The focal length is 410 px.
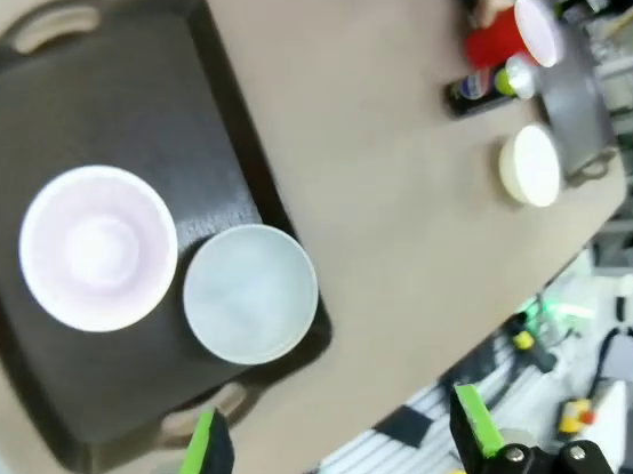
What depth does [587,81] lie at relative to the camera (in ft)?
2.092

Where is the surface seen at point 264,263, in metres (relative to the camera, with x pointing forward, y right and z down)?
(0.347, -0.044, 0.022)

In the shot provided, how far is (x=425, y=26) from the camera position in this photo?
47.2 centimetres

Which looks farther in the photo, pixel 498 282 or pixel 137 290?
pixel 498 282

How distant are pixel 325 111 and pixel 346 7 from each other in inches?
5.33

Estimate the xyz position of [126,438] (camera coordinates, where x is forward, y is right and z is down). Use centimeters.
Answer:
(31.0, -16.8, 17.7)

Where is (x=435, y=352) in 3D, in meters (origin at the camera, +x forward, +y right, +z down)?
(0.475, 0.145, 0.139)

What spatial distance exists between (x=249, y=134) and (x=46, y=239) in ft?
0.686

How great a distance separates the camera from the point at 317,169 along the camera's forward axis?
15.92 inches

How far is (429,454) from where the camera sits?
2.202ft

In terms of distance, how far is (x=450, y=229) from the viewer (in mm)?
487

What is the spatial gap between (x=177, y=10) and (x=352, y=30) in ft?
0.633

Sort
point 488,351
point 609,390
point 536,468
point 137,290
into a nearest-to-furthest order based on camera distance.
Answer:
1. point 536,468
2. point 137,290
3. point 488,351
4. point 609,390

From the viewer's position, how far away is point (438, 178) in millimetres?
477

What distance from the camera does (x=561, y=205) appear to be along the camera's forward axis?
23.98 inches

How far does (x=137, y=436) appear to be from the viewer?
12.34 inches

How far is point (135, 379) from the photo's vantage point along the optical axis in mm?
322

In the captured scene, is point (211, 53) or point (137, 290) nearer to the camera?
point (137, 290)

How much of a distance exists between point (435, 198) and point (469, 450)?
0.399 metres

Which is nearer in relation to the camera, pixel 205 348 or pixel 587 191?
pixel 205 348

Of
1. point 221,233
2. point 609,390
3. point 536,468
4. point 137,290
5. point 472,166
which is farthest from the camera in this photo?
point 609,390

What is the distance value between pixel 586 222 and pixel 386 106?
1.596 feet

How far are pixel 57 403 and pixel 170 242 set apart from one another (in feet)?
0.683
